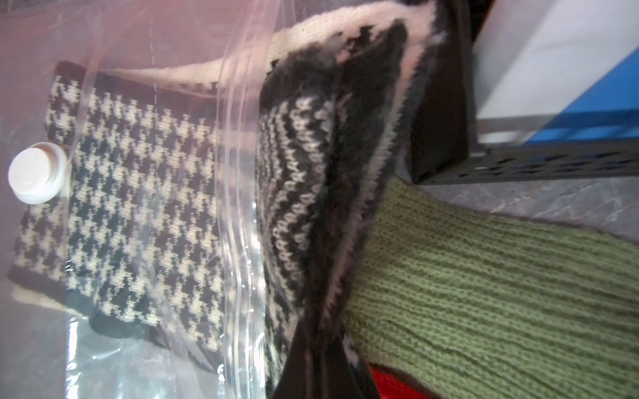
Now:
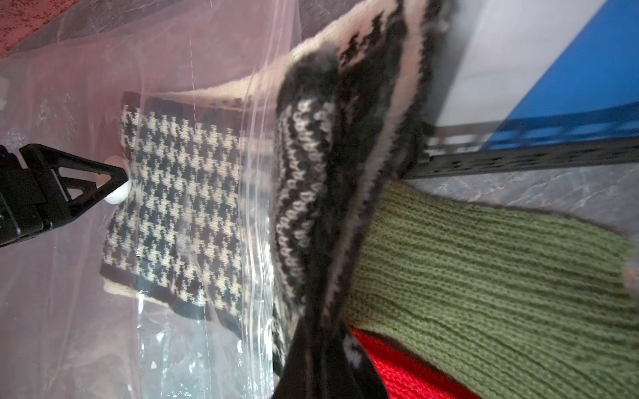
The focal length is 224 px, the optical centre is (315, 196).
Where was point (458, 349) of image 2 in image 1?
[487, 388]
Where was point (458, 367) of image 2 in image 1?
out of view
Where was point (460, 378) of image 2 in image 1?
out of view
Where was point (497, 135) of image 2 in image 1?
[544, 134]
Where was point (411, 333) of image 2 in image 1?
[430, 369]
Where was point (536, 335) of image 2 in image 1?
[579, 370]
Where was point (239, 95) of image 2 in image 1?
[229, 80]
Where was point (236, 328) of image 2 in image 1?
[212, 363]
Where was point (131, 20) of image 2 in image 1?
out of view
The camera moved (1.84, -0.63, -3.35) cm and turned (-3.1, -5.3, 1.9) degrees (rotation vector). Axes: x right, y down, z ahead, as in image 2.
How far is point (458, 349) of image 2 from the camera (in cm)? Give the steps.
In image 1: (487, 388)
Lens distortion: small, but non-square pixels can throw off triangulation
Depth ≈ 17.5 cm
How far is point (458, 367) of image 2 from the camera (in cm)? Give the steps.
In image 1: out of view, so can't triangulate
Depth ≈ 17.7 cm
